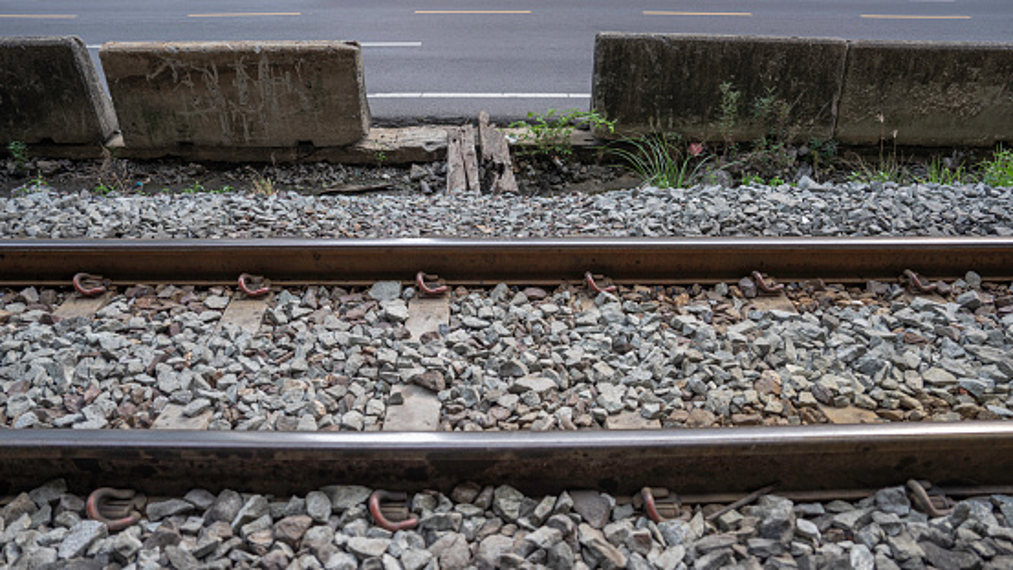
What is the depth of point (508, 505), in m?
2.391
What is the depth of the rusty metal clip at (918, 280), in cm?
377.1
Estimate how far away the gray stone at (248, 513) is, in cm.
234.0
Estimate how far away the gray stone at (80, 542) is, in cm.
222.5
